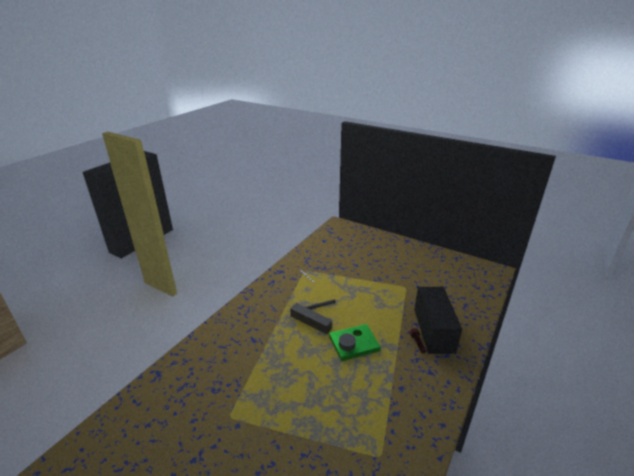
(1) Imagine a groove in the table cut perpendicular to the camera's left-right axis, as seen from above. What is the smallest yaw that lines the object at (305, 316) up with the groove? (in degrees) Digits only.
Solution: 55
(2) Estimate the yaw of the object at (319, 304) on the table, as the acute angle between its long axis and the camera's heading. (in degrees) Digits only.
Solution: 70
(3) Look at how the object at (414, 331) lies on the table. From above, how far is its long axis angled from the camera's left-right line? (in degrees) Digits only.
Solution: 82
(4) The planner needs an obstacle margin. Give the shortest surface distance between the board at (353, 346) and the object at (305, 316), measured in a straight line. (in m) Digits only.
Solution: 0.009
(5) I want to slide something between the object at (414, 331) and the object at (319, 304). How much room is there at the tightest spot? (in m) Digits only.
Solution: 0.177
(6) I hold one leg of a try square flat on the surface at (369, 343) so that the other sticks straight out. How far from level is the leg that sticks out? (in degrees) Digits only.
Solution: 89
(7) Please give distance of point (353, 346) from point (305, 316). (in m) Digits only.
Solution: 0.127
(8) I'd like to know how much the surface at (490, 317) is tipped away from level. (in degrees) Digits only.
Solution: 0
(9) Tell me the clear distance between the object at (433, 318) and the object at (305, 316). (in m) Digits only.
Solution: 0.185
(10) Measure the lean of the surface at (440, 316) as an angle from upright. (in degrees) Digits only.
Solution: 90
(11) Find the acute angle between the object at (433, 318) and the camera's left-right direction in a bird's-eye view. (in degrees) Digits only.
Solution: 89
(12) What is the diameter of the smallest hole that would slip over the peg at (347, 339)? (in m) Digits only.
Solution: 0.034
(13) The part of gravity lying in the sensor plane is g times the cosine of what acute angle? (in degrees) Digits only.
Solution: 32
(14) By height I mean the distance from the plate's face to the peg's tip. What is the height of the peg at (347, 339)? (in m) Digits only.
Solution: 0.014
